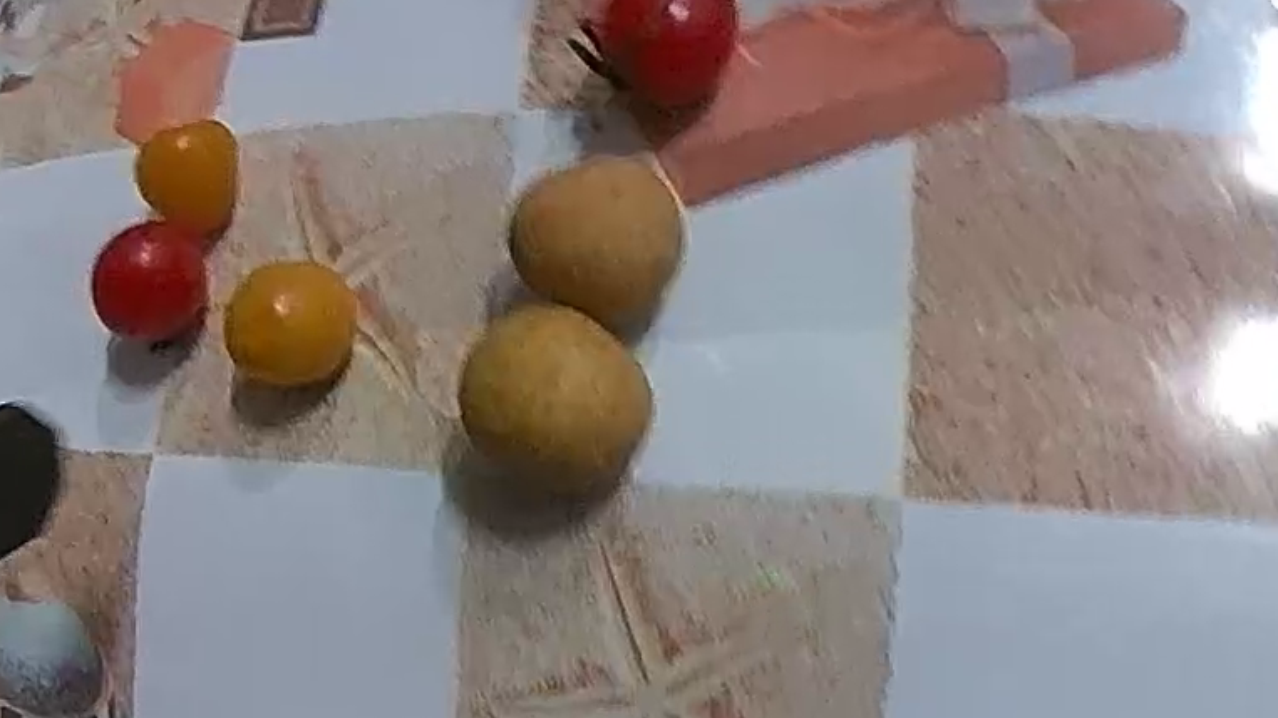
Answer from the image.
- To put the red cherry tomato at (149, 276) dead centre, is aiming the camera a bit more to the right the correct fix?
= no
- I want a half-size crop that includes the red cherry tomato at (149, 276). Which half do I discard, right or left?
= right
